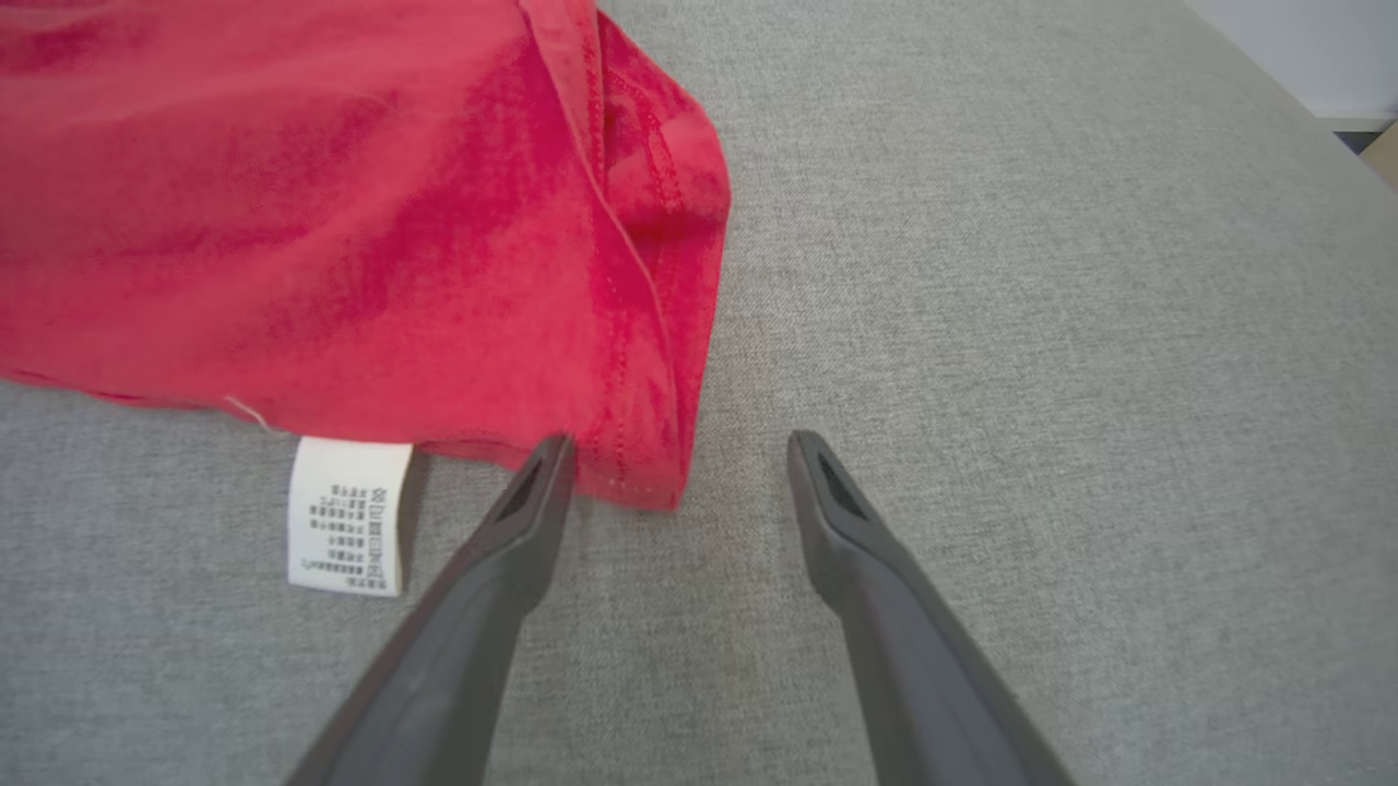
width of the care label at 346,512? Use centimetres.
Best guess: 2.6 cm.
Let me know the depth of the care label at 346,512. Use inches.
Maybe 4.5 in.
